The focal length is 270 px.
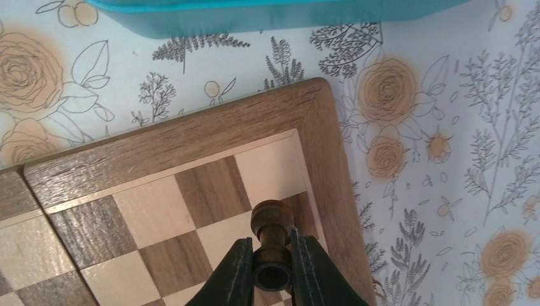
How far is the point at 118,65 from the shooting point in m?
0.14

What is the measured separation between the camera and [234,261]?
7.0 cm

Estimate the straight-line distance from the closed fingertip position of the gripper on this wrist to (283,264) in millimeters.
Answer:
21

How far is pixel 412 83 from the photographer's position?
16.8 centimetres

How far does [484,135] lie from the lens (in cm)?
18.6

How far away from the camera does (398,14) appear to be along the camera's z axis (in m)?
0.14

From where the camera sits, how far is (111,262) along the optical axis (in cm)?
13.4

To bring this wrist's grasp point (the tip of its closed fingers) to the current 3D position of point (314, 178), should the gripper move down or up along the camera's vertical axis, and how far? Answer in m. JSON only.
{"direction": "up", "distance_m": 0.022}

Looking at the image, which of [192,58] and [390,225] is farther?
[390,225]

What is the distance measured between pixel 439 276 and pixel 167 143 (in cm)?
22.0

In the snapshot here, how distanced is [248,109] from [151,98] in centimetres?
5.5

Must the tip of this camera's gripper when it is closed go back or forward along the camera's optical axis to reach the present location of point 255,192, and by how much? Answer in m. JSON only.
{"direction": "forward", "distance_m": 0.044}

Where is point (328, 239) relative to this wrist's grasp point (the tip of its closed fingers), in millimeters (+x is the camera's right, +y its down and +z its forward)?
(30, 13, 59)

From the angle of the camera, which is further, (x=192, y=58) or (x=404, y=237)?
(x=404, y=237)

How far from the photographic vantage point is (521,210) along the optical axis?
0.684 ft

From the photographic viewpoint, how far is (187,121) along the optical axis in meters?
0.12

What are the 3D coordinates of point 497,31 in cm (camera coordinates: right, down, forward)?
(14.1, -7.7, 16.9)

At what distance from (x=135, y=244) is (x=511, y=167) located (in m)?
0.25

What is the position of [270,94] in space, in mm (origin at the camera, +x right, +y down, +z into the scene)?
(0, -29, 129)

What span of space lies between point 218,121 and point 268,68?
46 mm

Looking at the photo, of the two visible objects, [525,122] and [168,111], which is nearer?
[168,111]

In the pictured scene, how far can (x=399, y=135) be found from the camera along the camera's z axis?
17.4cm

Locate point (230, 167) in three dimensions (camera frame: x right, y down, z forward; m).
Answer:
(-0.020, 0.006, 0.134)

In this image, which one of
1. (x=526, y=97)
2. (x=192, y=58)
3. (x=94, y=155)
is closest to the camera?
(x=94, y=155)

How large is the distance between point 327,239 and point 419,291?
0.12m

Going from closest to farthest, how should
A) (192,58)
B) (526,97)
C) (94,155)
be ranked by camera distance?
(94,155) < (192,58) < (526,97)

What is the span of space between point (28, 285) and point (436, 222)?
245mm
